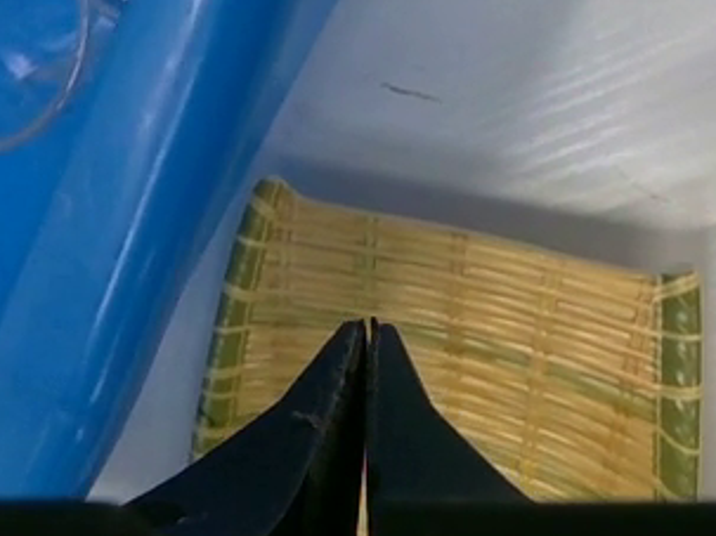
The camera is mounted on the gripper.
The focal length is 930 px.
point (665,459) camera distance:
0.25 m
point (358,296) distance to camera:
0.28 m
nearer item, point (27,471) vs point (100,190):
point (100,190)
point (41,293) depth from viewpoint:
0.15 m
camera proximity point (643,435) vs point (154,414):
point (643,435)
